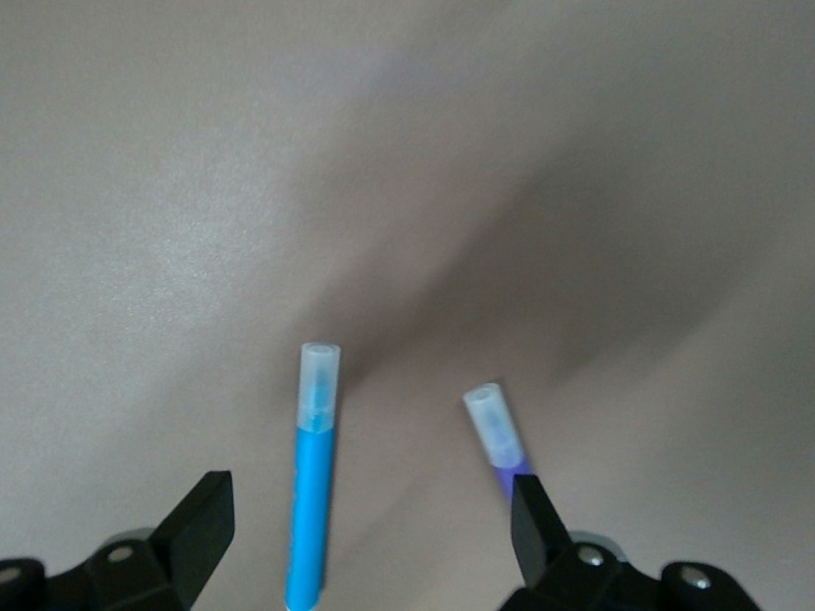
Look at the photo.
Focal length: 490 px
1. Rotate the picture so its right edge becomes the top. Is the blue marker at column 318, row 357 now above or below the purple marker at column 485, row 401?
below
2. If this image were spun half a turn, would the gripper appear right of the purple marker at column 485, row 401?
yes
